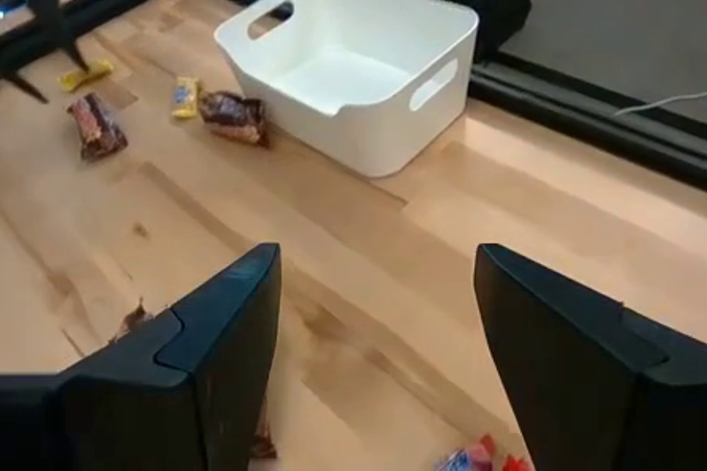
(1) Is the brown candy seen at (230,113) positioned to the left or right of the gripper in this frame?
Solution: left
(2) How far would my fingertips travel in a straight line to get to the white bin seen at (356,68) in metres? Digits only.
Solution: 0.413
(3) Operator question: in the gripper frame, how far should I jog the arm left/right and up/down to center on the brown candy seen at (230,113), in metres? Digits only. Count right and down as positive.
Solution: -0.110, 0.039
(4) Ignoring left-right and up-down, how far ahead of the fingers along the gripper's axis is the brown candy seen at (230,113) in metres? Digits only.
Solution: 0.345
